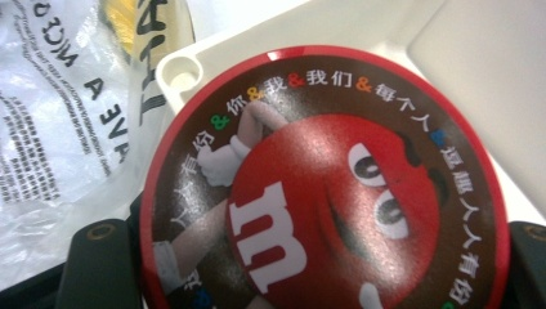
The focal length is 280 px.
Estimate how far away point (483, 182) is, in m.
0.066
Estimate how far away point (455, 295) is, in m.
0.062
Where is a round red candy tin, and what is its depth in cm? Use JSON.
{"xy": [323, 205], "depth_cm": 6.7}
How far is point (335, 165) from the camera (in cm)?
6.9
